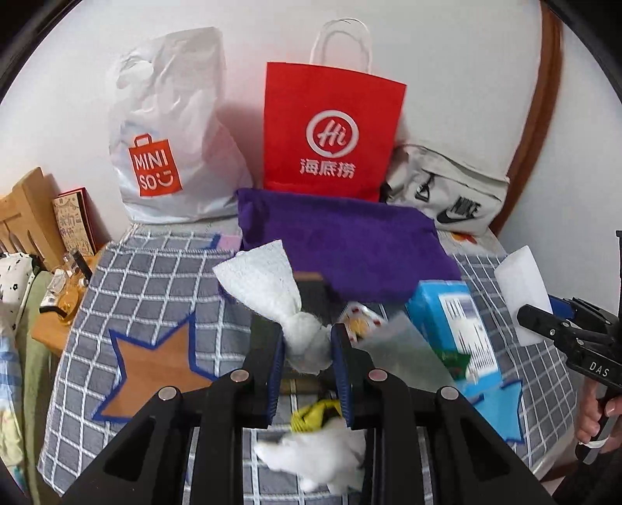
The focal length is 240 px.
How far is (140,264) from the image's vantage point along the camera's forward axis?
1.012 feet

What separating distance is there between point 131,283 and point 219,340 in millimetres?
173

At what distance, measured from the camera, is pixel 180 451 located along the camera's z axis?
0.05m

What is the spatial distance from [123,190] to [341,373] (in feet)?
1.43

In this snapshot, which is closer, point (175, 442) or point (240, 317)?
point (175, 442)

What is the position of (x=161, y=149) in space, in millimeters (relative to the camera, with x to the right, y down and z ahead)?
(-200, -165, 252)

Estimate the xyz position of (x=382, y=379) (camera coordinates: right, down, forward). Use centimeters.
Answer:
(2.6, 3.8, 7.4)

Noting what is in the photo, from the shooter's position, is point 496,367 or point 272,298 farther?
point 496,367

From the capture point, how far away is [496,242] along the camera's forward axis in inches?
19.96

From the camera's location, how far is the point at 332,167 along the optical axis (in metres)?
0.39

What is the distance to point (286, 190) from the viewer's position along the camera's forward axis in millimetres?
427

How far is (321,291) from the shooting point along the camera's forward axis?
250 millimetres

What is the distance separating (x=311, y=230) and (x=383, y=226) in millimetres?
143

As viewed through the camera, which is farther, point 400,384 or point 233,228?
point 233,228

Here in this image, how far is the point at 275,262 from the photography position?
0.14 m

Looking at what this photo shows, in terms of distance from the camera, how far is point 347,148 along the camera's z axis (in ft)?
1.20

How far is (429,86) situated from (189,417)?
628 mm

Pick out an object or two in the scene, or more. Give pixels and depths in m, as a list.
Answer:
- white cloth (268,280): 0.128 m
- checked bed cover (156,280): 0.299 m
